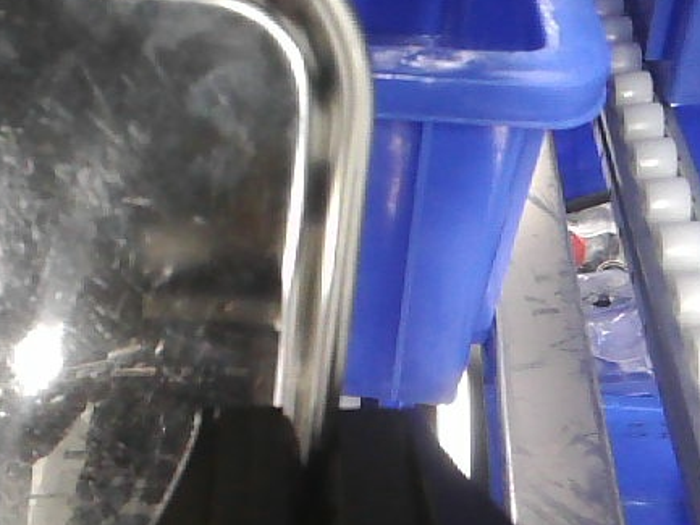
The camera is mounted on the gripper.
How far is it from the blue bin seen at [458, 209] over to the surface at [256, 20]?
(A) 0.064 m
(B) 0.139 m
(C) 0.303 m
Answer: B
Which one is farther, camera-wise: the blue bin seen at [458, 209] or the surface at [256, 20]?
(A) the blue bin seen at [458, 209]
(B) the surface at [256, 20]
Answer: A
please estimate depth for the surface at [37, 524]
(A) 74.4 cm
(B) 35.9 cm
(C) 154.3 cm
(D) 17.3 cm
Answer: D
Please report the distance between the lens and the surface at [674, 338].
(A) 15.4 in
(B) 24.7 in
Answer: A
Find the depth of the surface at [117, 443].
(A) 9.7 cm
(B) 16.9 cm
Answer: B
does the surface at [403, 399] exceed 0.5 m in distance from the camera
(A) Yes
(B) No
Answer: B
